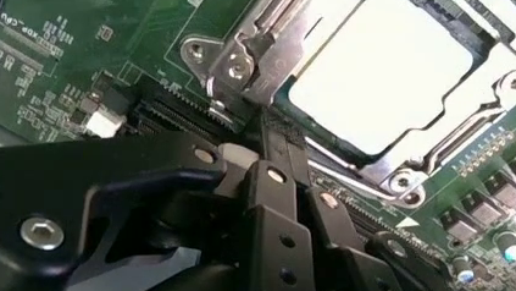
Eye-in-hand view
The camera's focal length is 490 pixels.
Operator: Moving the cpu away from the photo's centre by pulling: which side is the puller on, right or left?
A) left B) right
Robot: B
Operator: For the cpu to be deleted by the crop, which half of the frame should be trimmed off, right or left?
A) left B) right
Robot: B
